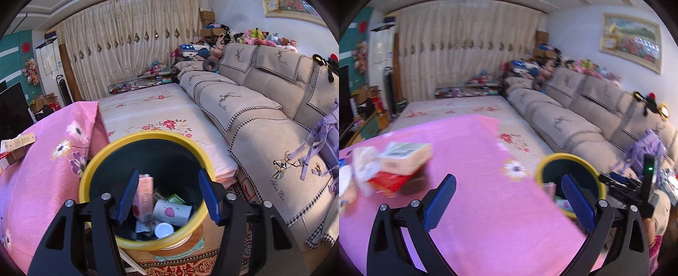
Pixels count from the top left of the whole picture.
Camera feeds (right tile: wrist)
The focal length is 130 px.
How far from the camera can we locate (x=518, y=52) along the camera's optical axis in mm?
2344

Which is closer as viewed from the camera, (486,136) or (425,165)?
(425,165)

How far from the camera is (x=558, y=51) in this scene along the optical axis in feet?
6.251

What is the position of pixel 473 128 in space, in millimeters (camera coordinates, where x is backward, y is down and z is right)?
(-370, -34, -98)

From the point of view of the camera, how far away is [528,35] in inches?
83.51

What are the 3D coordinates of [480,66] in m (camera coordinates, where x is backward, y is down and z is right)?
(-2.367, -1.512, -0.563)

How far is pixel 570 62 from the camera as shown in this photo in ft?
5.491

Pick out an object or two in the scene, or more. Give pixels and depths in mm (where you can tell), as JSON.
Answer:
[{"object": "pink cloth", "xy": [477, 191], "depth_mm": 225}, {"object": "bin", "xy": [564, 157], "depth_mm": 419}, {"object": "red box", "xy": [388, 182]}, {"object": "beige packet", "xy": [407, 158], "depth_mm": 170}]

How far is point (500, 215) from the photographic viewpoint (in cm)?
19.2

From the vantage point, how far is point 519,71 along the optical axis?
6.662 feet

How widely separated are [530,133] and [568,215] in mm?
1188

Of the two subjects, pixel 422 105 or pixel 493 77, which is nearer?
pixel 422 105

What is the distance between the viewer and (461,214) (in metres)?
0.181

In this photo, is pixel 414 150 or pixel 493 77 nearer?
pixel 414 150

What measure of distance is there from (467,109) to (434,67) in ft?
4.615

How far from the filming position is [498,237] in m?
0.160

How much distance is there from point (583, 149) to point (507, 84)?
5.495 ft

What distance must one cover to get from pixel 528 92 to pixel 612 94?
1127 mm
